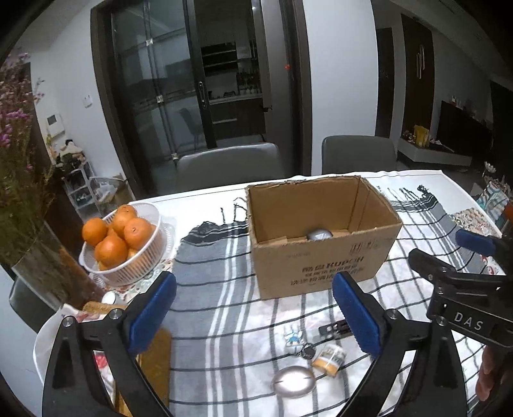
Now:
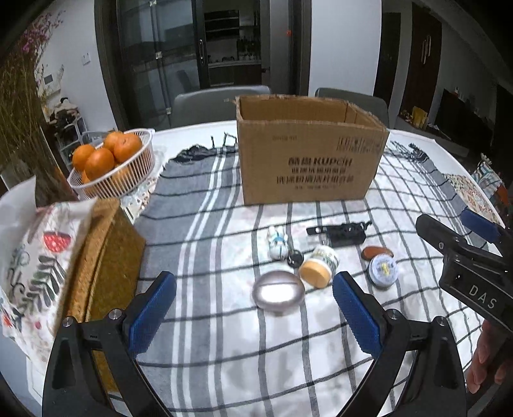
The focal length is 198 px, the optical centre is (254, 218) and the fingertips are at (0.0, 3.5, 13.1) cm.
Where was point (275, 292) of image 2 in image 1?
[291, 383]
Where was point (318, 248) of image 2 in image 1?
[328, 346]
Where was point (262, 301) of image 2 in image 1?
[280, 391]
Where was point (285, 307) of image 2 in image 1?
[300, 394]
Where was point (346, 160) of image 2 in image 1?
[358, 258]
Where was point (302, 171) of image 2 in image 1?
[316, 274]
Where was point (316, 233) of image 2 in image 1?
[327, 332]
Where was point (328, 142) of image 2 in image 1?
[341, 250]
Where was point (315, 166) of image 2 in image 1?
[327, 269]
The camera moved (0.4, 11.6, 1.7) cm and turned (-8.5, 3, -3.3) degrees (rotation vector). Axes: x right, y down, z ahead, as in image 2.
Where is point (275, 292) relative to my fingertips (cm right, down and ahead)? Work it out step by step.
Same point in image 1: (291, 383)
Lens distortion: too large to triangulate
Estimated depth: about 21.0 cm
Right of the camera: about 2.4 cm
Down from the camera: about 8.4 cm
From the fingertips = (right, down, depth) - fingertips = (2.4, 8.4, 21.0) - (0.0, 3.5, 13.1) = (2.4, 4.9, 7.9) cm
Is that point where the fingertips would close? no
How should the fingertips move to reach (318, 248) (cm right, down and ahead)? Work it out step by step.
Same point in image 1: (328, 346)
Lens distortion: too large to triangulate
Estimated depth: about 24.0 cm
Right of the camera: about 8.1 cm
Down from the camera: about 3.8 cm
From the fingertips = (right, down, depth) - fingertips = (8.1, 3.8, 24.0) - (0.0, 3.5, 13.1) = (8.1, 0.3, 10.9) cm
Is that point where the fingertips would close? no
